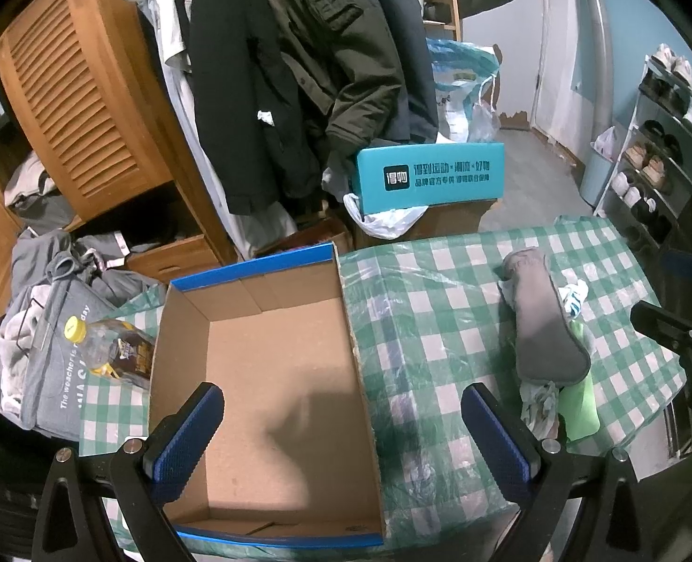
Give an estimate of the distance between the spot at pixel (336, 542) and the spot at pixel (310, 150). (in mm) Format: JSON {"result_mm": 652}
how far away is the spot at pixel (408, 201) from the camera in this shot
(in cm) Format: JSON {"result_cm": 58.3}
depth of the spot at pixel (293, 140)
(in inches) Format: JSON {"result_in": 21.2}
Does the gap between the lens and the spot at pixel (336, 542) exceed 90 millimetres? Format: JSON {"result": true}
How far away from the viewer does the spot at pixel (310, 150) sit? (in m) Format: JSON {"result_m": 0.580}
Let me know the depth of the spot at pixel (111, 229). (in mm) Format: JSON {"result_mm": 775}
